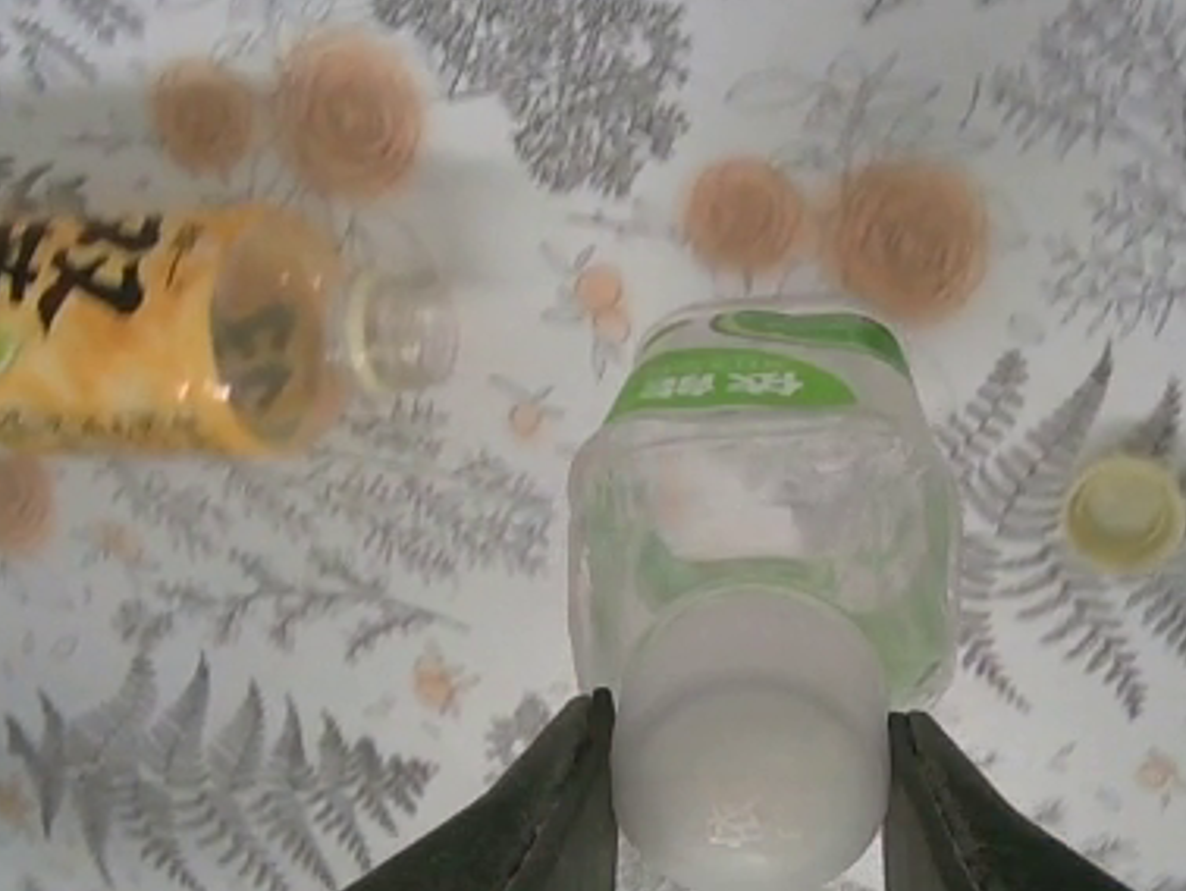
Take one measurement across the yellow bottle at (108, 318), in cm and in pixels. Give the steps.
Real span ≈ 5.6 cm
Endpoints: (108, 218), (108, 450)
Apparent span = 450 − 218 = 232 px
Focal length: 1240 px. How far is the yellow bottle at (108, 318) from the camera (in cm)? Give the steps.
Depth = focal length × real span / apparent span = 1240 × 5.6 / 232 = 29.9 cm
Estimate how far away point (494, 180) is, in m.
0.314
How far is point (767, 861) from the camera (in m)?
0.138
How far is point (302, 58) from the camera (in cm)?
31.2
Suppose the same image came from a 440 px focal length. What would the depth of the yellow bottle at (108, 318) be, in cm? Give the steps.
Depth = focal length × real span / apparent span = 440 × 5.6 / 232 = 10.6 cm
